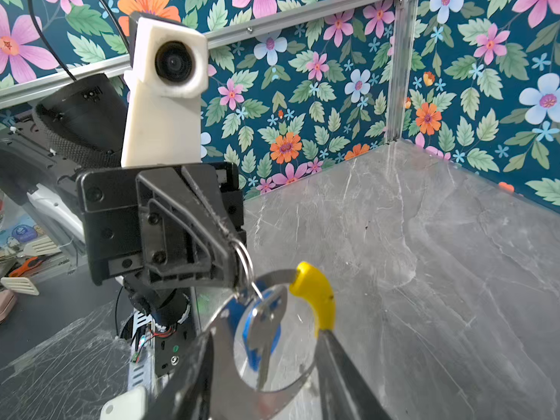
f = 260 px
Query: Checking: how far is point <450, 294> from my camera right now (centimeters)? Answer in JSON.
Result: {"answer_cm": 45.5}
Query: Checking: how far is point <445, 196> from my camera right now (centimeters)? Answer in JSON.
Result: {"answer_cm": 62.7}
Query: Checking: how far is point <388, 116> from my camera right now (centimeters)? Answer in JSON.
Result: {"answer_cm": 85.9}
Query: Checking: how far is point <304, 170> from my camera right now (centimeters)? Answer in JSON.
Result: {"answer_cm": 85.0}
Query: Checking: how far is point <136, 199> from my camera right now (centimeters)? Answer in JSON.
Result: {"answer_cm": 14.1}
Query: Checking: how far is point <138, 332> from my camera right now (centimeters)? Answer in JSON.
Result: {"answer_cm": 47.5}
